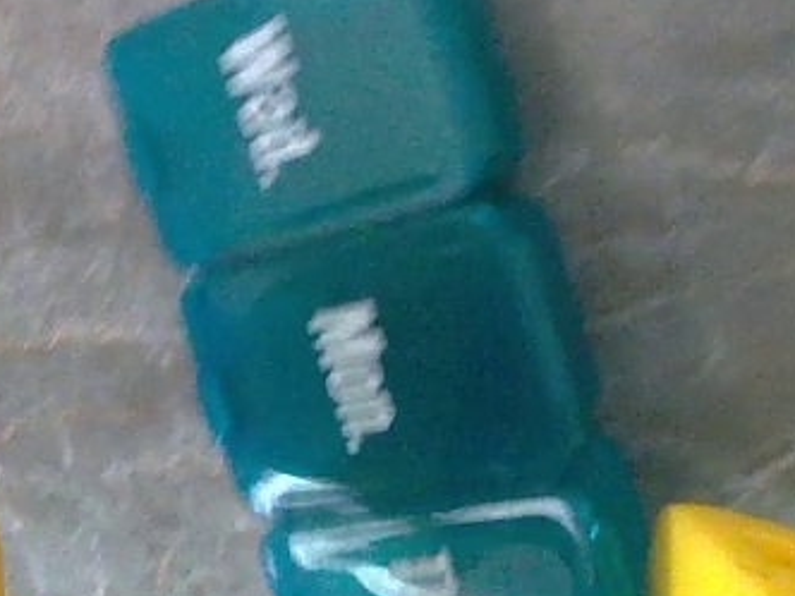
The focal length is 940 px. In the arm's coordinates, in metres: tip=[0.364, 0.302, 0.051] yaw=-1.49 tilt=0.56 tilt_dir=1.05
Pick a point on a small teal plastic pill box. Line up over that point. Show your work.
Small teal plastic pill box: pixel (329, 92)
Where the gripper would land: (358, 515)
Error right in the picture ≈ -0.003 m
Error up in the picture ≈ 0.045 m
Picture right, in the arm's axes = (cos(yaw), sin(yaw)) = (cos(-1.49), sin(-1.49)) = (0.081, -0.997)
Picture up, in the arm's axes = (-sin(yaw), cos(yaw)) = (0.997, 0.081)
Move = error right * picture right + error up * picture up = -0.003 * (0.081, -0.997) + 0.045 * (0.997, 0.081) = (0.045, 0.007) m
Goal = tip + move = (0.364, 0.302) + (0.045, 0.007) = (0.409, 0.309) m
Length of the move = sqrt(0.045^2 + 0.007^2) = 0.046 m
Lined up already (within 0.02 m)? 0.046 >= 0.02, so no
